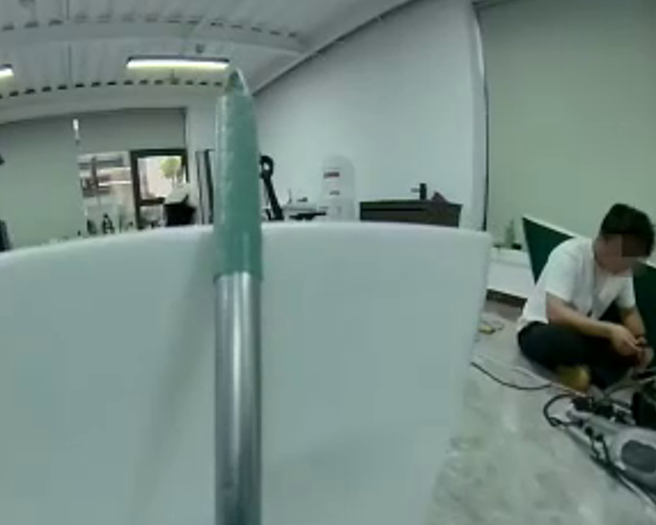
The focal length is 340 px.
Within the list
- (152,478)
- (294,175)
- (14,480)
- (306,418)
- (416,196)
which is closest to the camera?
(14,480)

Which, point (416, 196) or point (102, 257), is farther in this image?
point (416, 196)

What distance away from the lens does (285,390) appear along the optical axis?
0.167 m

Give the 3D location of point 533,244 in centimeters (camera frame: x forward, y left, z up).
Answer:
(208.3, -119.8, 16.3)

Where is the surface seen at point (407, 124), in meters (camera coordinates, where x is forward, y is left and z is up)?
(3.458, -0.750, 1.290)

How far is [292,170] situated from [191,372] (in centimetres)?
488.3

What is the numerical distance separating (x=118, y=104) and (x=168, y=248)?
18.602 feet

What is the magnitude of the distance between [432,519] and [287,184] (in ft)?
15.362

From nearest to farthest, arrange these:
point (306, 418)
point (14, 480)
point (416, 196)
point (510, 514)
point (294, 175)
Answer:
point (14, 480) < point (306, 418) < point (510, 514) < point (416, 196) < point (294, 175)

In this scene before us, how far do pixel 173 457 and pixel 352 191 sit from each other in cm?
401.7

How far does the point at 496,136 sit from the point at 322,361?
3.247m

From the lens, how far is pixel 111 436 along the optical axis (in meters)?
0.113

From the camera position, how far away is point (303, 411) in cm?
17.6

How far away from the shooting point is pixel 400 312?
219 millimetres

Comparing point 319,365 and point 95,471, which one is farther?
point 319,365

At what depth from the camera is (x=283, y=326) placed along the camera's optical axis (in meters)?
0.164

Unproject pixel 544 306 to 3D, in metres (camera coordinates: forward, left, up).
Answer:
(1.615, -1.022, -0.143)

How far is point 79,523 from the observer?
99 millimetres

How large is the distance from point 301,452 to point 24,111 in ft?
19.414

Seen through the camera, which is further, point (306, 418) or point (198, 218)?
point (198, 218)

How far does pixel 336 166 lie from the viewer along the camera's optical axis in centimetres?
403.2

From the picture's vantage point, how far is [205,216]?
4931 millimetres

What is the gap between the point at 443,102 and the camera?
10.301 ft
